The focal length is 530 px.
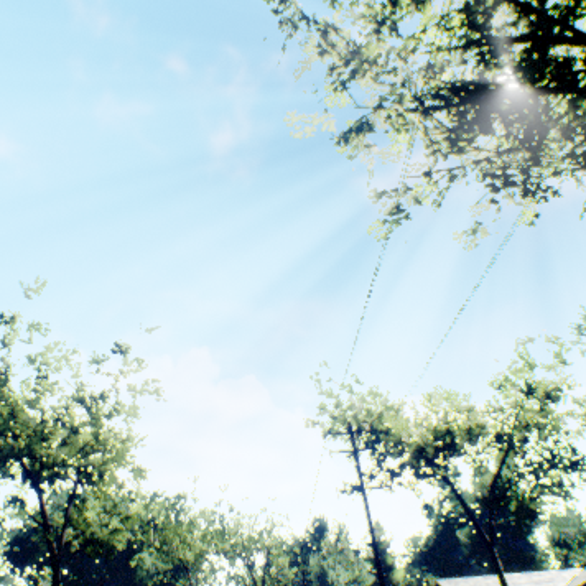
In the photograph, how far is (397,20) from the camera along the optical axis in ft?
38.1

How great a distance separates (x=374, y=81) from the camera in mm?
12957

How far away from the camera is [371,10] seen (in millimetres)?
10855

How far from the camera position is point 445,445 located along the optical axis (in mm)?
36495

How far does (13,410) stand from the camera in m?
30.2

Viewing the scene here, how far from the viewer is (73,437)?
3355cm

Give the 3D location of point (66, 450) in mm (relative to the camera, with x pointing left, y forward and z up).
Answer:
(13993, 30704, -9512)

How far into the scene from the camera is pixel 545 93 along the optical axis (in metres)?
13.0

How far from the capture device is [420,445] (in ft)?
108

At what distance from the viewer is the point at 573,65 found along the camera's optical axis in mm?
13772
